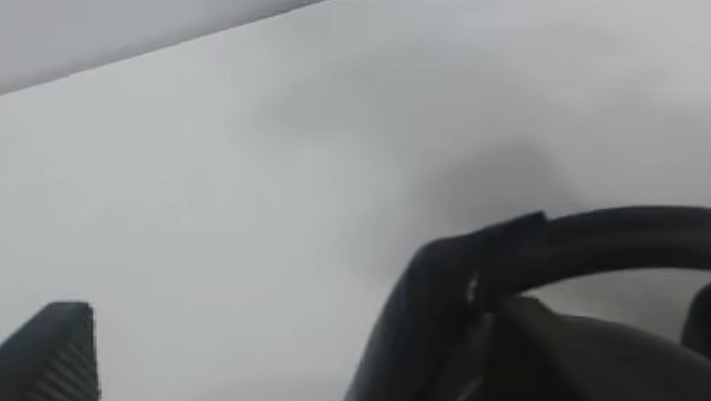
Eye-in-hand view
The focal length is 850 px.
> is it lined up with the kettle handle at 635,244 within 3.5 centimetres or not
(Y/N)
N
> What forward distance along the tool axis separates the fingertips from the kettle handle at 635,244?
~1.3 centimetres
